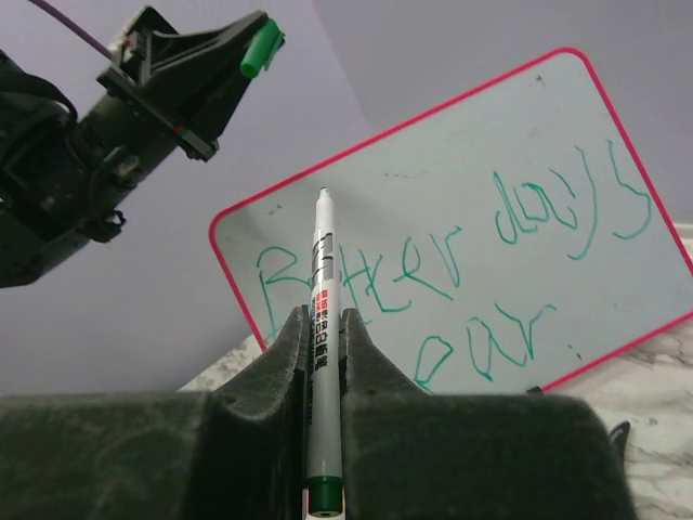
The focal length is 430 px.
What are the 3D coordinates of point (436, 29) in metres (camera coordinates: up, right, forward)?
(0.380, 0.142, 0.686)

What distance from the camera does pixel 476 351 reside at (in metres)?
0.412

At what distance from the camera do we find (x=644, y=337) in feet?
1.356

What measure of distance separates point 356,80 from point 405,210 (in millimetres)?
609

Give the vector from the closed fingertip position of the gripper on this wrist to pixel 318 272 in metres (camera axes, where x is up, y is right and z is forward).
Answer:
(0.016, -0.005, 0.002)

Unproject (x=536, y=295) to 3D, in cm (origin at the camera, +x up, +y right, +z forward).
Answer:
(-3.1, 18.3, 41.4)

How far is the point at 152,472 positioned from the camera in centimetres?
3.3

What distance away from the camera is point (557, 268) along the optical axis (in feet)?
1.360

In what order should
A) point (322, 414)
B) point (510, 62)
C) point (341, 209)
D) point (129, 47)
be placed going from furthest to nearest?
1. point (510, 62)
2. point (341, 209)
3. point (129, 47)
4. point (322, 414)

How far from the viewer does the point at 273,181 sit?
2.869 feet

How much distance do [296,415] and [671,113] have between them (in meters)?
0.621

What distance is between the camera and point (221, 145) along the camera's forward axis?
0.813m

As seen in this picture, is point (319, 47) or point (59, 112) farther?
point (319, 47)

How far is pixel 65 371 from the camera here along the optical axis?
0.722 m

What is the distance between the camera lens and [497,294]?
413 mm

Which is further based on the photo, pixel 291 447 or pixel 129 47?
pixel 129 47

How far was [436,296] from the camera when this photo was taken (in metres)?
0.413

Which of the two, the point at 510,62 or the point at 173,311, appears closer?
the point at 510,62

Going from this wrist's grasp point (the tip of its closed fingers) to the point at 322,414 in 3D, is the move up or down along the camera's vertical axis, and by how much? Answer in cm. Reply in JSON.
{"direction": "down", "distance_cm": 1.7}

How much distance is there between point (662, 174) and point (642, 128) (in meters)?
0.070

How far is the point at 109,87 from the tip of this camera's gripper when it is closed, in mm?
213

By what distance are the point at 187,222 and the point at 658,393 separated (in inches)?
29.32

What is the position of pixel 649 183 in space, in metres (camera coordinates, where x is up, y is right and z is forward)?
(0.079, 0.298, 0.417)

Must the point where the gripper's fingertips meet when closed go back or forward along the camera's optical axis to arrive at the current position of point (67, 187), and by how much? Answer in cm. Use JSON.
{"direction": "forward", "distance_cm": 15.0}

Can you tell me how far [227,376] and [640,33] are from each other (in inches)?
30.16

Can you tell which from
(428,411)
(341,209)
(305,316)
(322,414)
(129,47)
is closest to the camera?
(428,411)

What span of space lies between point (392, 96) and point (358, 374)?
0.858 meters
